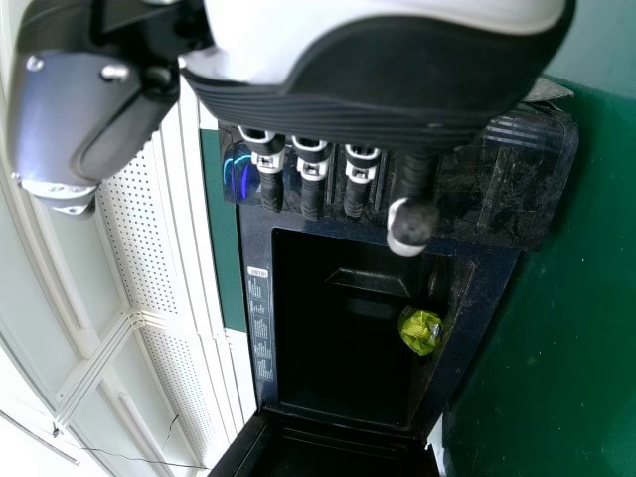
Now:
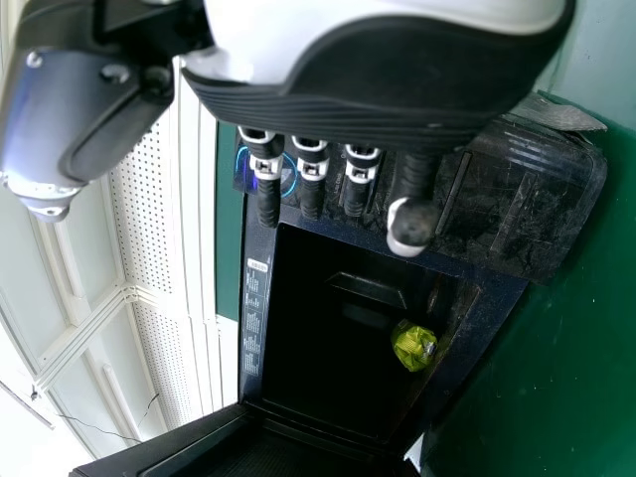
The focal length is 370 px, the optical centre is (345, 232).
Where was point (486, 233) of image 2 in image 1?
[471, 210]
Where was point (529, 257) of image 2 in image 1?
[516, 228]
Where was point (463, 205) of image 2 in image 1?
[445, 186]
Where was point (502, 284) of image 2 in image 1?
[495, 257]
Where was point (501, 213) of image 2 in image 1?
[482, 189]
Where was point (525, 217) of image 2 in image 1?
[505, 189]
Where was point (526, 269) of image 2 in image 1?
[514, 239]
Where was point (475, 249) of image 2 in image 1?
[463, 227]
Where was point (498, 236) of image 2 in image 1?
[483, 211]
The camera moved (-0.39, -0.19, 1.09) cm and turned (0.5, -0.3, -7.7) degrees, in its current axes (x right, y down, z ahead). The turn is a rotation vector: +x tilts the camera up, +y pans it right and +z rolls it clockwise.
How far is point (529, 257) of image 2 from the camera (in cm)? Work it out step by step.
Match in image 1: (516, 228)
Lens distortion: too large to triangulate
Depth ≈ 22.7 cm
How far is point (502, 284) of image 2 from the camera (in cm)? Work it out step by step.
Match in image 1: (495, 257)
Lens distortion: too large to triangulate
Depth ≈ 27.2 cm
